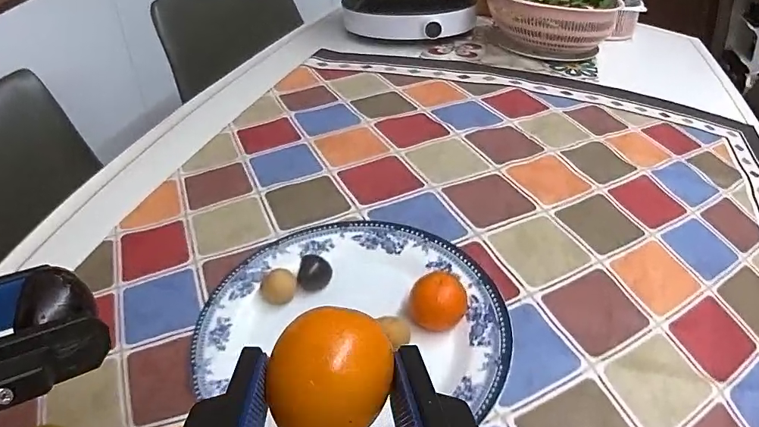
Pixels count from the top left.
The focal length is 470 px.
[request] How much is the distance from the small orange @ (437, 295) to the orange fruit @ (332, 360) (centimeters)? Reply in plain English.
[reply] As the crow flies, the small orange @ (437, 295) to the orange fruit @ (332, 360) is 20.3 cm.
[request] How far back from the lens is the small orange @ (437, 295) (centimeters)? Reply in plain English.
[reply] Seen from the camera, the small orange @ (437, 295) lies at a depth of 29.6 cm.
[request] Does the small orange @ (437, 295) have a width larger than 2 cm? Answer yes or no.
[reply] yes
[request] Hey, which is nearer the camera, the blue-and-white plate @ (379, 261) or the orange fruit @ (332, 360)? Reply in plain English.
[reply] Of the blue-and-white plate @ (379, 261) and the orange fruit @ (332, 360), the lower depth value goes to the orange fruit.
